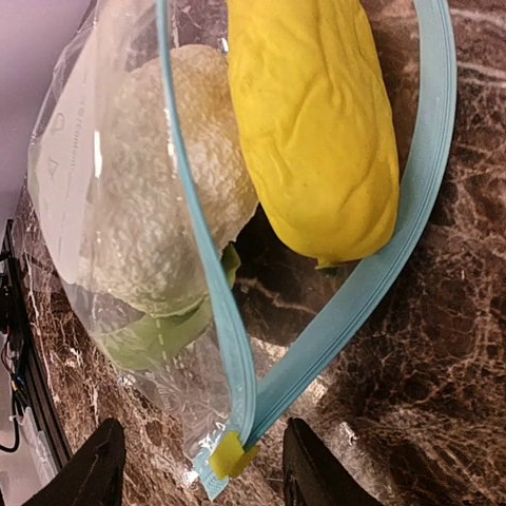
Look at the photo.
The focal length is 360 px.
**Question:** In the wrist view, how should the gripper be shifted to sit in line with the yellow slider in centimetres? Use signs: + is right and down.
**Answer:** 0.8, 0.4

**Question:** Estimate how much forward motion is left before the fingertips come level with the light-blue zipper. [centimetres]
**Answer:** 2.8

**Question:** in my own camera frame should I move up or down so I'm pointing straight at the light-blue zipper
**Answer:** up

**Question:** how far left-right is the light-blue zipper relative to the hand
[centimetres] Use signs: + is right.
**Answer:** -0.2

**Question:** Checking: how far is the yellow slider from my camera right now in centimetres?
**Answer:** 9.1

